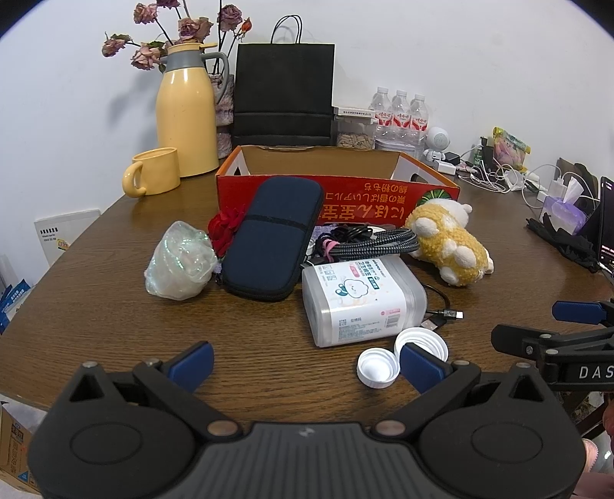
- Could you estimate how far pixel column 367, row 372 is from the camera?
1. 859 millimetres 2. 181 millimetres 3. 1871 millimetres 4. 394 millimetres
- 2
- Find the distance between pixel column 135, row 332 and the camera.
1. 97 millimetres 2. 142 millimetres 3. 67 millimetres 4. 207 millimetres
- 4
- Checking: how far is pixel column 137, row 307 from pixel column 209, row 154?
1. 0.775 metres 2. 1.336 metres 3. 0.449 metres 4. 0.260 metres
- 3
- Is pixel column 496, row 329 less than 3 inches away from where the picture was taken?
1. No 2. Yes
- 1
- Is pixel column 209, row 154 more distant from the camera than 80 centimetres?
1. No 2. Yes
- 1
